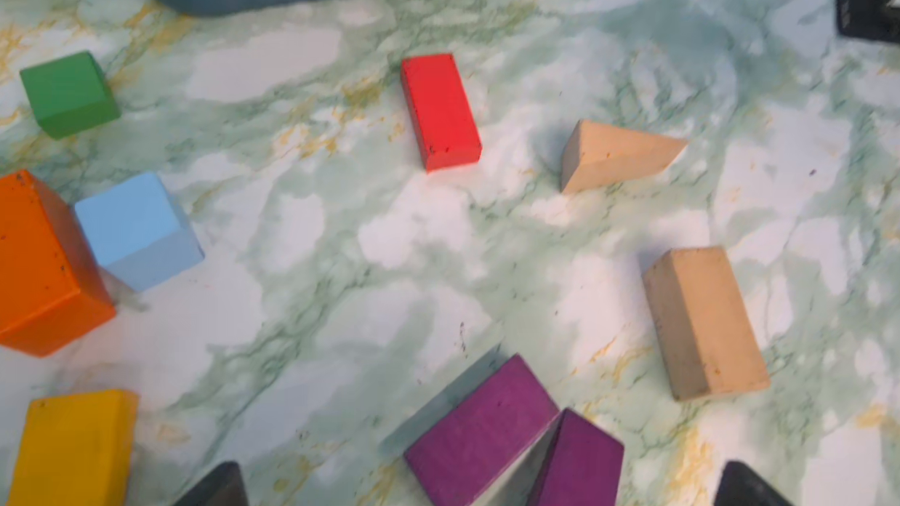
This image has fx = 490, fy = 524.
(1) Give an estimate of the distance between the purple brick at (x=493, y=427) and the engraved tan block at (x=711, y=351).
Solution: 9.6 cm
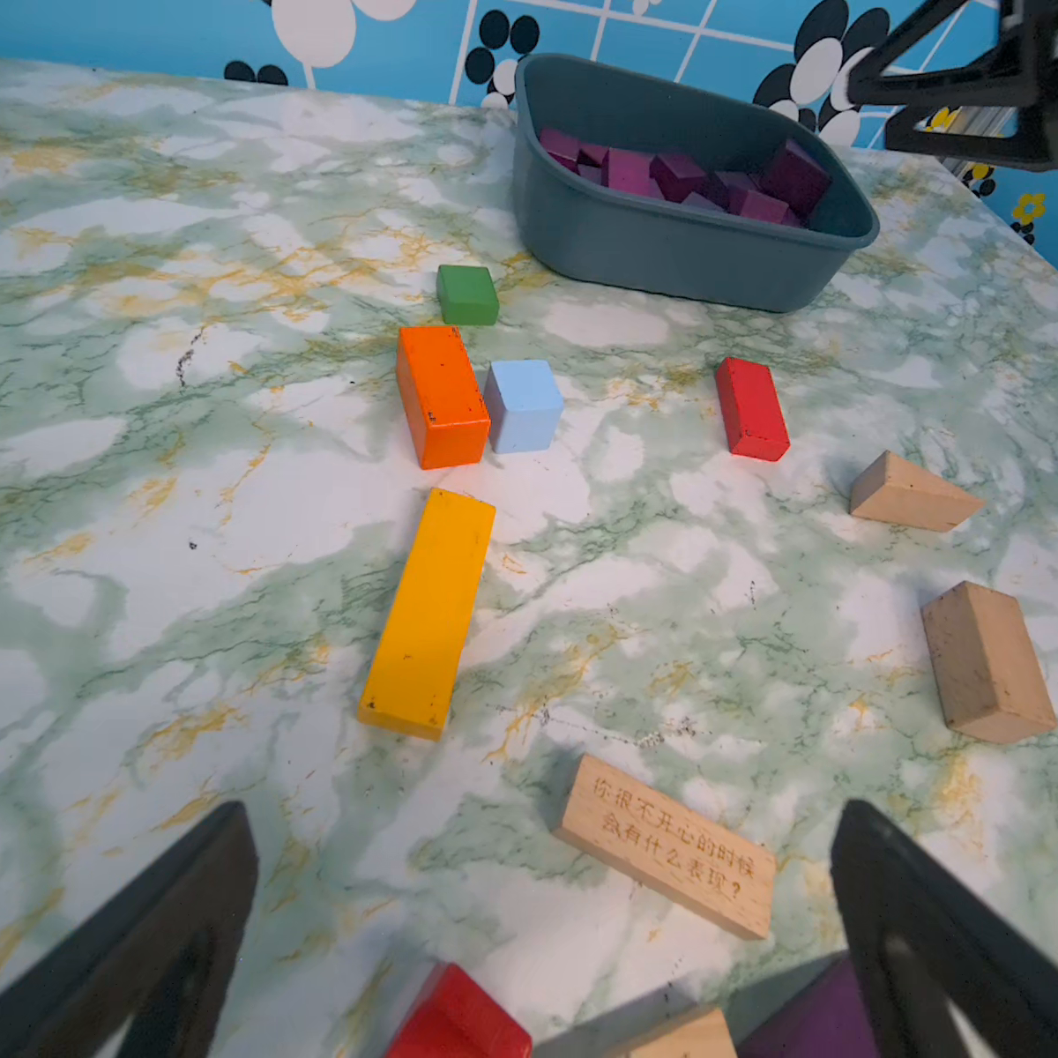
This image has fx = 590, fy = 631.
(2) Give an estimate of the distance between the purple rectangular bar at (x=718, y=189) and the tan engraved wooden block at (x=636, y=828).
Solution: 42.5 cm
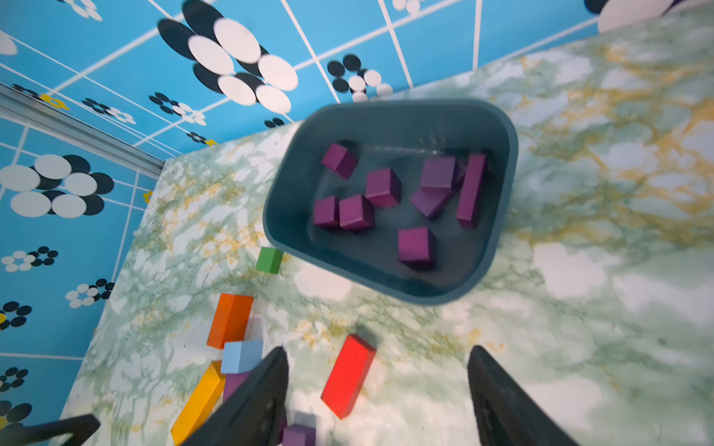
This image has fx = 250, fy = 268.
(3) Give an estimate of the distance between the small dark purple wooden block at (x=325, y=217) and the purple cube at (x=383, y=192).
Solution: 7.2 cm
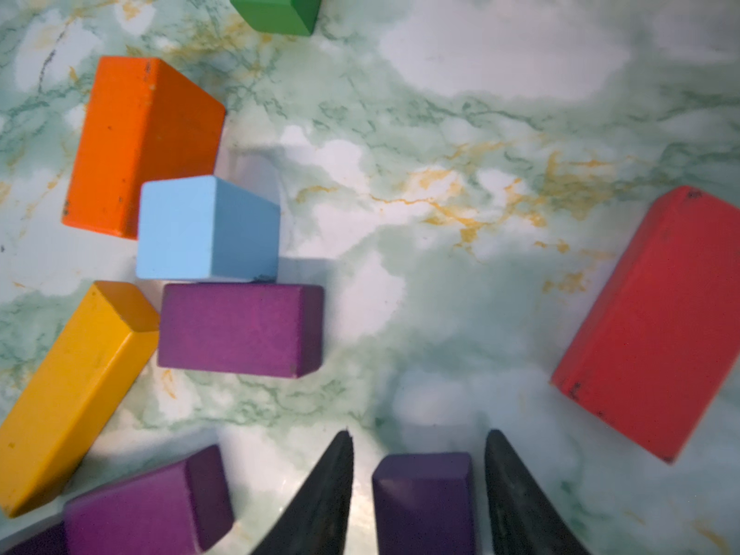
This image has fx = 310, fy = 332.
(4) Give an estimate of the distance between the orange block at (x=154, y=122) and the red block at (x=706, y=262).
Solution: 17.4 cm
